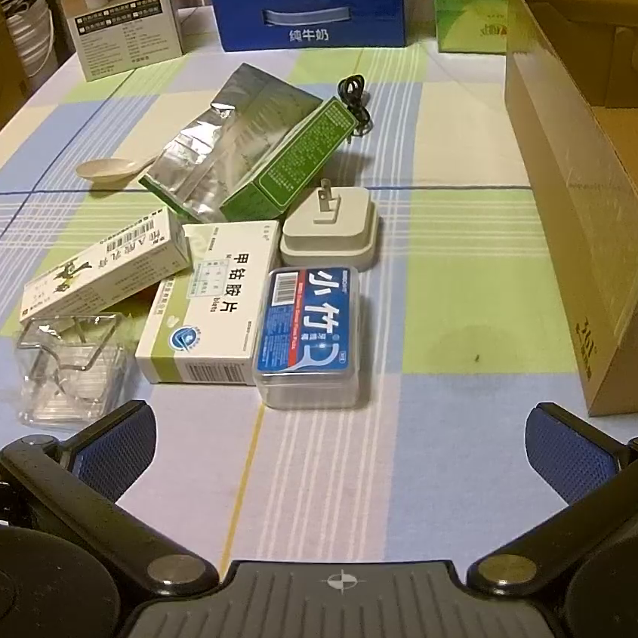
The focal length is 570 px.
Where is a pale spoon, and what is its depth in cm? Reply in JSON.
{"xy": [114, 167], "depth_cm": 48.7}
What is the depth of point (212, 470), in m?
0.286
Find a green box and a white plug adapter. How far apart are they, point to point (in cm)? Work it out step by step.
Green box: at (295, 159), depth ~ 39.7 cm
White plug adapter: at (331, 232), depth ~ 37.2 cm
Difference across the image ~ 6.0 cm
Depth difference = 39.7 - 37.2 = 2.5 cm
Straight-line distance = sqrt(difference across the image**2 + depth difference**2) = sqrt(6.0**2 + 2.5**2) = 6.5 cm
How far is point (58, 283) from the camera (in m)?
0.352
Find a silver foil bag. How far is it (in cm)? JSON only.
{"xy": [223, 149], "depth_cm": 42.9}
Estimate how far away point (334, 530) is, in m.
0.257
